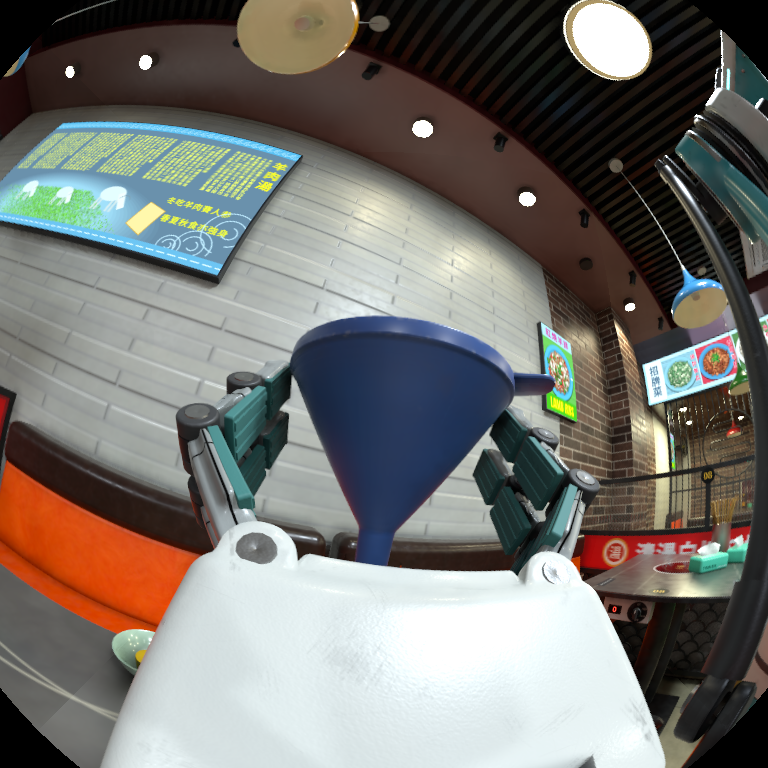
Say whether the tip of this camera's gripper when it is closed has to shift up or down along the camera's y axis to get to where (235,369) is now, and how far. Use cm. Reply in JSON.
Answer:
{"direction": "up", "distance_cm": 7.3}

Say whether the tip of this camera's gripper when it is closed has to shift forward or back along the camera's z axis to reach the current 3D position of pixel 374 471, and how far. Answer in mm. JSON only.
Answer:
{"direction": "back", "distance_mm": 41}

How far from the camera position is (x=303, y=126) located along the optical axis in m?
1.313

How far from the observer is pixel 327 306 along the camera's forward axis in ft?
3.696

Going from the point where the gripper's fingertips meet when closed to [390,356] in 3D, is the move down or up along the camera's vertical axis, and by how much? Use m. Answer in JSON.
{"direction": "up", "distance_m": 0.033}

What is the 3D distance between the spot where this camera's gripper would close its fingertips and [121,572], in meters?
0.930

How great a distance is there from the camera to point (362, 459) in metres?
0.107

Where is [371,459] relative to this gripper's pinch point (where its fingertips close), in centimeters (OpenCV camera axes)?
(-0.8, 0.4, -4.1)

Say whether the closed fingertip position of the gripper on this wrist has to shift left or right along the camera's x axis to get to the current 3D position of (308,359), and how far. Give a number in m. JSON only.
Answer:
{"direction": "left", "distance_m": 0.033}

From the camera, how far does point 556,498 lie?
92 millimetres

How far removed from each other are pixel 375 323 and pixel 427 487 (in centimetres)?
6.7

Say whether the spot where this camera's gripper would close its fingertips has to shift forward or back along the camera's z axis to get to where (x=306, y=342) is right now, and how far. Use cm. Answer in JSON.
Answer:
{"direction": "back", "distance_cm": 3.8}

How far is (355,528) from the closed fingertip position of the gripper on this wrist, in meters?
0.937

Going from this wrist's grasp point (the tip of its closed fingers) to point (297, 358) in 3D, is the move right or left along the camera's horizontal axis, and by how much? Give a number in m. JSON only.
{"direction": "left", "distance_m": 0.040}

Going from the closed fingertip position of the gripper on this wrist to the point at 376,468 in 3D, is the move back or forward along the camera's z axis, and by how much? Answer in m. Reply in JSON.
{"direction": "back", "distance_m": 0.041}

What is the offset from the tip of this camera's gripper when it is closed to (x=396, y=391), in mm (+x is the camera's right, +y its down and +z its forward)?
(1, -21, -49)

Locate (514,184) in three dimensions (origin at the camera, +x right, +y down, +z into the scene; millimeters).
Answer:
(858, -1312, 1499)

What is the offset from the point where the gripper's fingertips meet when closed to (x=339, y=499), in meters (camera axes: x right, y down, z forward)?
(-0.156, 0.372, 0.804)

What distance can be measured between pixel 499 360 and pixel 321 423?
0.241 ft

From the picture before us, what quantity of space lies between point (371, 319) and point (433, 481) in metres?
0.067
